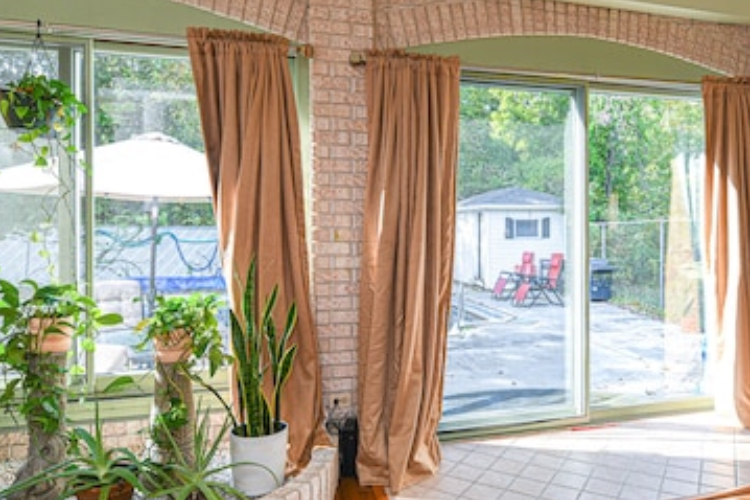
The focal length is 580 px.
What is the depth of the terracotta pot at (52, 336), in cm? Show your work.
Endpoints: (27, 332), (72, 332)
True size ≈ 18.9 cm
Size in the image = 72 - 27 = 45 px
Distance = focal length · true size / size in the image = 580 · 18.9 / 45 = 243.6 cm
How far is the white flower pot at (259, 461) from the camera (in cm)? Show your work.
Endpoints: (286, 424), (241, 495)
True size ≈ 35.3 cm
Size in the image = √((286 - 241)² + (495 - 424)²) = 84 px
Distance = focal length · true size / size in the image = 580 · 35.3 / 84 = 243.7 cm
